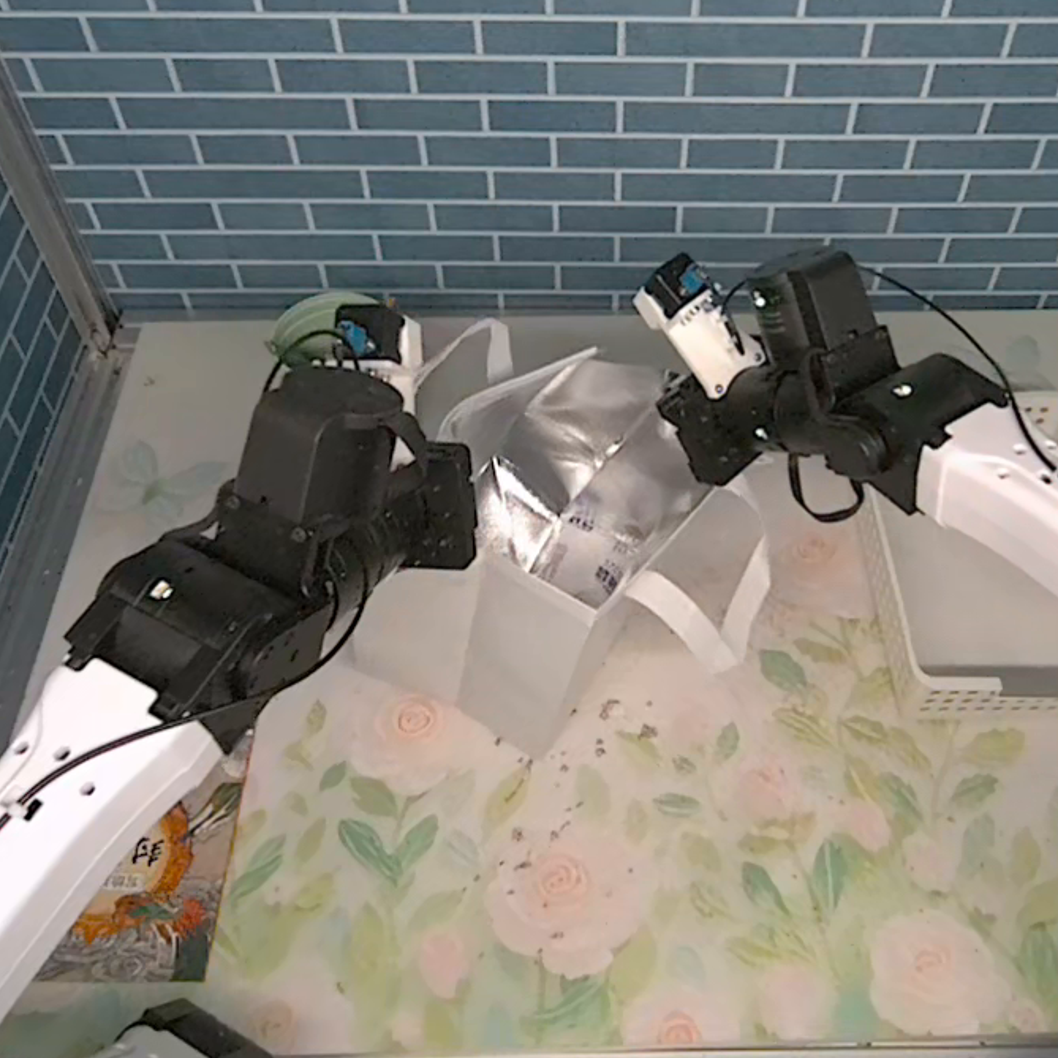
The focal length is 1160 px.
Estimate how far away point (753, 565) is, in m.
0.88
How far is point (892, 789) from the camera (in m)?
0.91
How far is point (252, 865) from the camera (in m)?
0.87
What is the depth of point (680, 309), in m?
0.76
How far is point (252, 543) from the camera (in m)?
0.53
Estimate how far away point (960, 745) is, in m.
0.93
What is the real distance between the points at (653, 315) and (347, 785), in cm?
44.4
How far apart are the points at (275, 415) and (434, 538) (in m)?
0.16
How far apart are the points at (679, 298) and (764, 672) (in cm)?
37.0
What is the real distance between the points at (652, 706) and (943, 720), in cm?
23.6
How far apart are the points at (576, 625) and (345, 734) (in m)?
0.31
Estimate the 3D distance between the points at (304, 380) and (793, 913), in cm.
56.4
